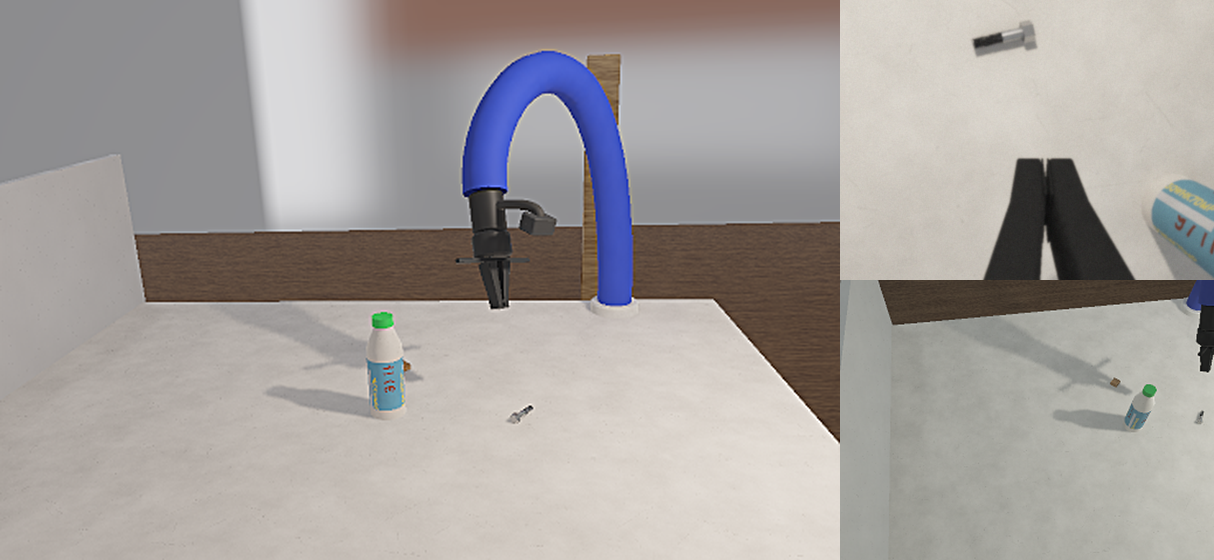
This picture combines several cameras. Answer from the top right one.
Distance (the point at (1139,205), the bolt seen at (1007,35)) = 172 mm
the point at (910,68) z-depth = 237 mm
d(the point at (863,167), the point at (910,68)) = 76 mm
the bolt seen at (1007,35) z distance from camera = 237 mm
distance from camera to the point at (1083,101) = 269 mm
